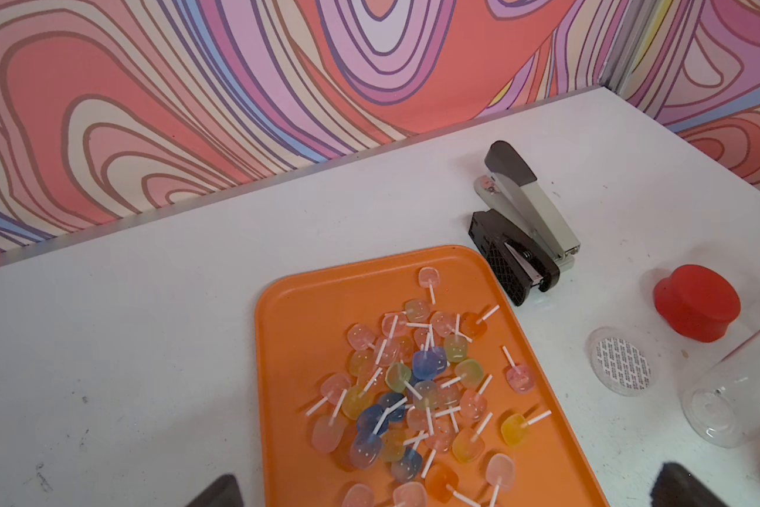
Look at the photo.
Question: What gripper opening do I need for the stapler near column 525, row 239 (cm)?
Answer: about 9.0 centimetres

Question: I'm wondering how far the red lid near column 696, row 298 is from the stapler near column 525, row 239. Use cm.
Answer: about 17.0 centimetres

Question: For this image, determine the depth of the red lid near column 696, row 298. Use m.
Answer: about 0.378 metres

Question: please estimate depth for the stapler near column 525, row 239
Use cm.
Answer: about 40.4 centimetres

